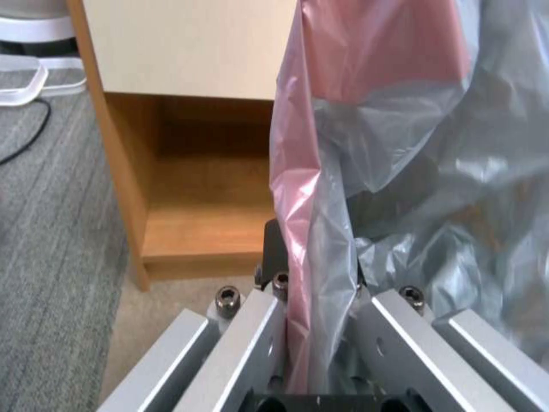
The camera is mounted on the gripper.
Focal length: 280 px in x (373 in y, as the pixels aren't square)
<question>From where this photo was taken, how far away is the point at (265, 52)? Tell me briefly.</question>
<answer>0.284 m.</answer>
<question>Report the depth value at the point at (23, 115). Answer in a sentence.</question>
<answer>The point at (23, 115) sits about 0.680 m away.</answer>
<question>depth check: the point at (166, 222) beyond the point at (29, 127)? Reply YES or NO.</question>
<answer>NO</answer>
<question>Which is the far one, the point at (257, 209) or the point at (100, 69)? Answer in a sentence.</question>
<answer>The point at (257, 209) is the farther one.</answer>
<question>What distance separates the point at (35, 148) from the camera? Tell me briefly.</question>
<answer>Roughly 0.626 m from the viewpoint.</answer>
